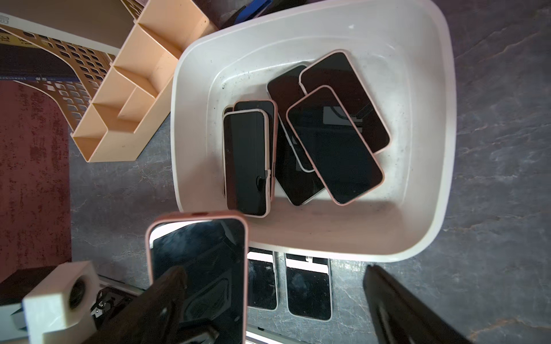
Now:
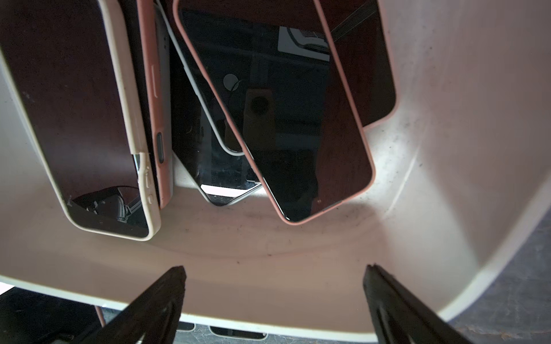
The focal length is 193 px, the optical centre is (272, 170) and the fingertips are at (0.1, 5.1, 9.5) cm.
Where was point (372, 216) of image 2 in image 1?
[394, 207]
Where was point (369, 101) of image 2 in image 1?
[376, 141]
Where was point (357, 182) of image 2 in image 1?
[375, 180]
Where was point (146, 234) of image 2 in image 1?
[264, 213]
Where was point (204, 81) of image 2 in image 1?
[295, 139]
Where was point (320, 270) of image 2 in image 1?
[361, 235]
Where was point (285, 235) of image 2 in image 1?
[338, 222]
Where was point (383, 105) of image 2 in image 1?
[383, 141]
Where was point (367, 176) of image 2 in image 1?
[380, 177]
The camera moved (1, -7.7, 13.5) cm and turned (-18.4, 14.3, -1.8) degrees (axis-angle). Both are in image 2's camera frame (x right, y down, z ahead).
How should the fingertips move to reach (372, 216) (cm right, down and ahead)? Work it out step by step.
Same point in image 1: (394, 207)
Lens distortion: small
Corrected for the turn = (394, 207) rotated by (18.4, -14.3, 1.8) degrees = (333, 146)
Parallax in y = 146 - 216 = -70 px
Pixels from centre = 146 - 170 = -24 px
Depth = (focal length * move down - pixels from centre * move ahead) / parallax = (193 * (-7.7) - (-24) * 13.5) / (-70) = (-1486.1 - (-324)) / (-70) = -1162.1 / (-70) = 16.6 cm
Right of the camera ~ 8.6 cm
Down from the camera ~ 3.8 cm
From the fingertips = (right, down, depth) - fingertips = (8.6, 3.8, 16.6) - (0.1, 5.1, 9.5) = (8.5, -1.3, 7.1) cm
Between the fingers? no
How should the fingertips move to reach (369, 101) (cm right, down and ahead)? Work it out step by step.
Same point in image 1: (376, 141)
Lens distortion: small
Corrected for the turn = (376, 141) rotated by (18.4, -14.3, 1.8) degrees = (329, 81)
Parallax in x = 329 - 369 = -40 px
Pixels from centre = 329 - 272 = 57 px
Depth = (focal length * move right - pixels from centre * move ahead) / parallax = (193 * 1 - 57 * 13.5) / (-40) = (193 - 769.5) / (-40) = -576.5 / (-40) = 14.4 cm
Right of the camera ~ 7.3 cm
Down from the camera ~ -4.8 cm
From the fingertips = (right, down, depth) - fingertips = (7.3, -4.8, 14.4) - (0.1, 5.1, 9.5) = (7.2, -9.9, 4.9) cm
Between the fingers? no
